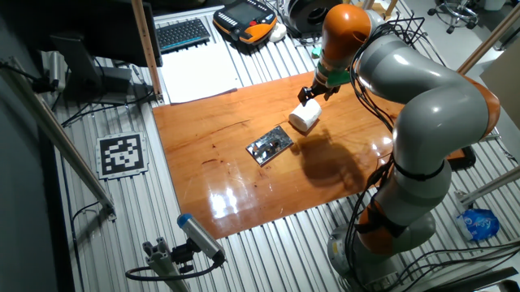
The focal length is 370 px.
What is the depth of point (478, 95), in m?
0.716
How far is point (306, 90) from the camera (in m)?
1.228
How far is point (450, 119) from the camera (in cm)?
68.9
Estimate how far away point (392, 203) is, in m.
0.896
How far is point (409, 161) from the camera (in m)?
0.762
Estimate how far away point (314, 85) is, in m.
1.222
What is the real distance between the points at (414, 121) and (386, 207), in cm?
28.3
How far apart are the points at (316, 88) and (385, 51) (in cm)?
38.9
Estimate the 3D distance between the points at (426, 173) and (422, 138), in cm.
10.9
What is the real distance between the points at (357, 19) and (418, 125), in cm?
37.7
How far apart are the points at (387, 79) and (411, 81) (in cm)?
5.1
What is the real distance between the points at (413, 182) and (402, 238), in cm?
18.9
